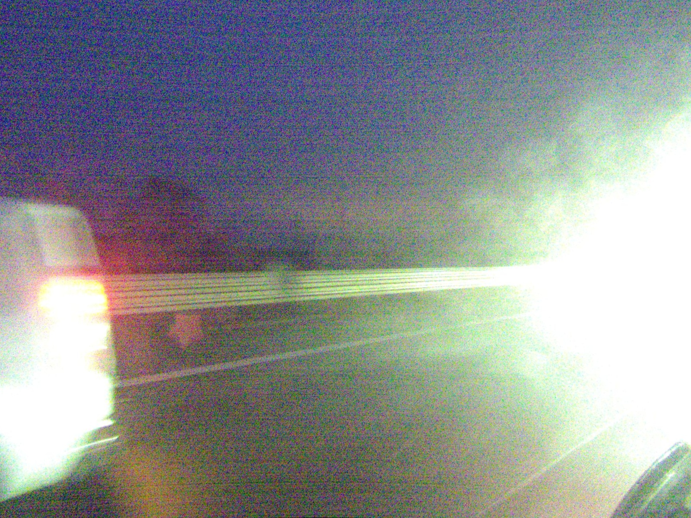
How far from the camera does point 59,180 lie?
2.25 m

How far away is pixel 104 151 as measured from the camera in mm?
2317

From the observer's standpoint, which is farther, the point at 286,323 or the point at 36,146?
the point at 286,323

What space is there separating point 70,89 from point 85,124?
0.62ft

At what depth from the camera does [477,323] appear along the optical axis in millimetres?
9590

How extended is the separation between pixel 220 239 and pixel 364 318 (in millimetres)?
49428

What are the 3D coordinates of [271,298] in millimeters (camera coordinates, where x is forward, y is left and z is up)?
(10062, 1753, -892)

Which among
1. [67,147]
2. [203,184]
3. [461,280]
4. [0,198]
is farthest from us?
[461,280]

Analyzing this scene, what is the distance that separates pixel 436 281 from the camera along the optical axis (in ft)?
47.5

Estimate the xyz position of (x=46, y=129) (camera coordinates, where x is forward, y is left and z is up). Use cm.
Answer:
(209, 152, 63)

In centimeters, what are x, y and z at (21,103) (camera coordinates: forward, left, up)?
(205, 162, 75)

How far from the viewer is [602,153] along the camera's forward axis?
251 centimetres

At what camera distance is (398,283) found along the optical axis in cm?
1323

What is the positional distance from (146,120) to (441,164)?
1.75 m

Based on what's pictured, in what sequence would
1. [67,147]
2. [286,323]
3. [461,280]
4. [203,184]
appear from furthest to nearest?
[461,280] > [286,323] > [203,184] > [67,147]

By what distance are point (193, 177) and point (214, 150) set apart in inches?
8.8

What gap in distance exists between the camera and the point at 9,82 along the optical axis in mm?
2026

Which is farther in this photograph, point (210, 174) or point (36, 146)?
point (210, 174)

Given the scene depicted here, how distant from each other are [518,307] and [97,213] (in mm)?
12291

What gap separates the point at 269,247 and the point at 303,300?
3842 cm

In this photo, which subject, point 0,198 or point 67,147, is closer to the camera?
point 0,198

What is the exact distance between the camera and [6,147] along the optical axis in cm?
208

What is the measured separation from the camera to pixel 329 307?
11.6 m
